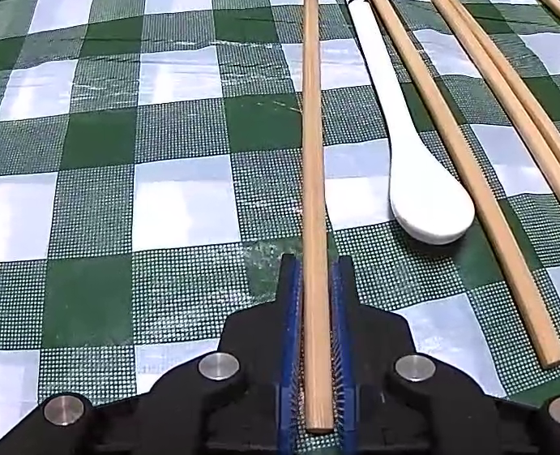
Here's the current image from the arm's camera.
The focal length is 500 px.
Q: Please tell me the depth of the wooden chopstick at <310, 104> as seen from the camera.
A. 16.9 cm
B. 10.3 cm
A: A
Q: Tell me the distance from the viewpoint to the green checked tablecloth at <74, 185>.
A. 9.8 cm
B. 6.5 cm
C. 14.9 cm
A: C
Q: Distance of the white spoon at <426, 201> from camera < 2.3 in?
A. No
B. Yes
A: A
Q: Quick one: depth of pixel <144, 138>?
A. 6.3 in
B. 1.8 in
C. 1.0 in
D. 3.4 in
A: A
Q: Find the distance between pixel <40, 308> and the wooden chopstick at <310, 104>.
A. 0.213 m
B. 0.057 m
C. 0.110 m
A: C
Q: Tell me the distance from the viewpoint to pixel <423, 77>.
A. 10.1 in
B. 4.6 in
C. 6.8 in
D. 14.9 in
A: C
